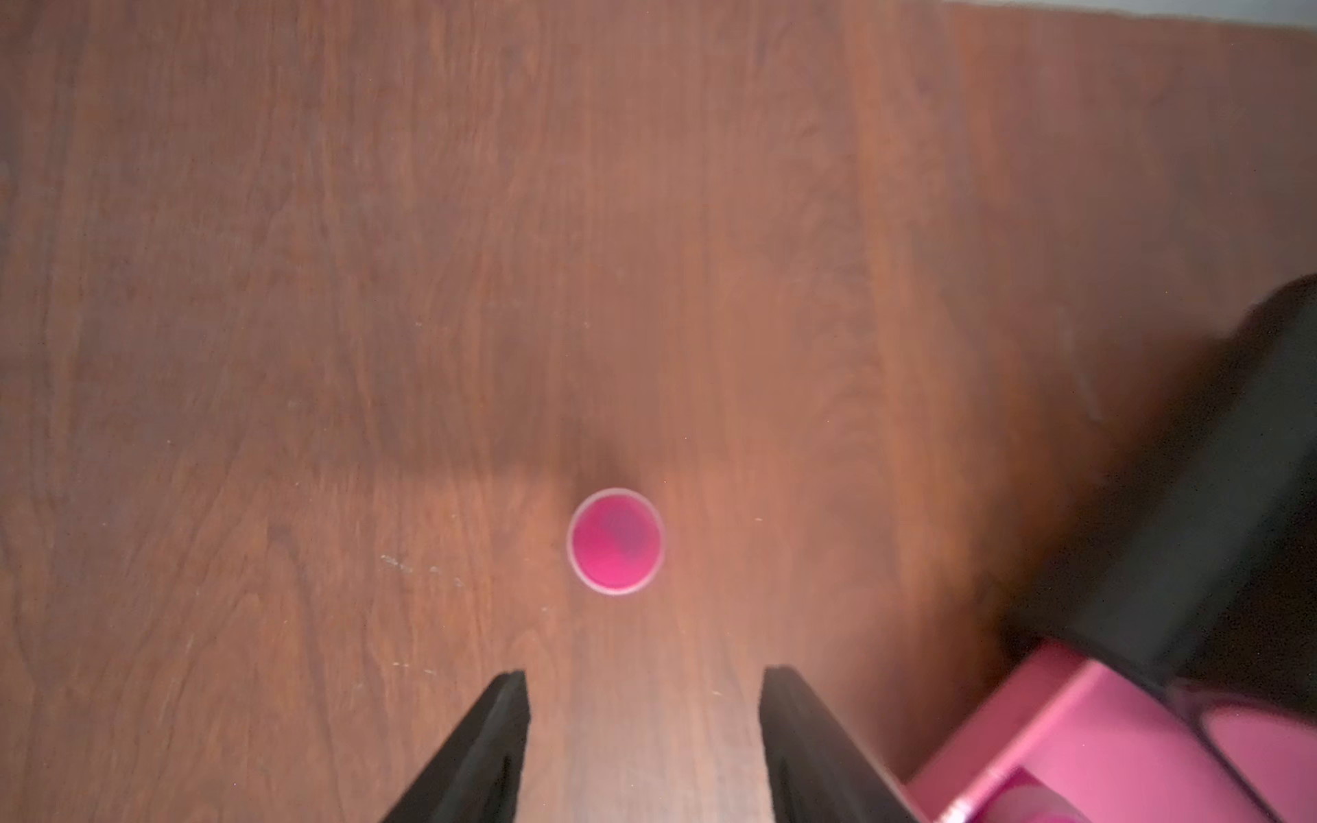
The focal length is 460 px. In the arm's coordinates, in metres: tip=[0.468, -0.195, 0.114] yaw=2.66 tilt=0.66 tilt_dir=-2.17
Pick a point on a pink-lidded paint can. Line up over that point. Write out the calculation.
Pink-lidded paint can: pixel (616, 542)
Spot straight below the gripper: (630, 593)
Gap right in the picture ≈ -0.007 m
Gap up in the picture ≈ 0.021 m
Picture right, in the arm's axes = (cos(yaw), sin(yaw)) = (cos(2.66), sin(2.66)) = (-0.886, 0.463)
Picture up, in the arm's axes = (-sin(yaw), cos(yaw)) = (-0.463, -0.886)
Move = gap right · picture right + gap up · picture up = -0.007 · (-0.886, 0.463) + 0.021 · (-0.463, -0.886) = (-0.004, -0.022) m
Goal = tip + move = (0.468, -0.195) + (-0.004, -0.022) = (0.464, -0.217) m
Distance to move = √((-0.004)² + (-0.022)²) = 0.022 m
Lined up before moving (within 0.02 m)? 0.022 ≥ 0.02, so no
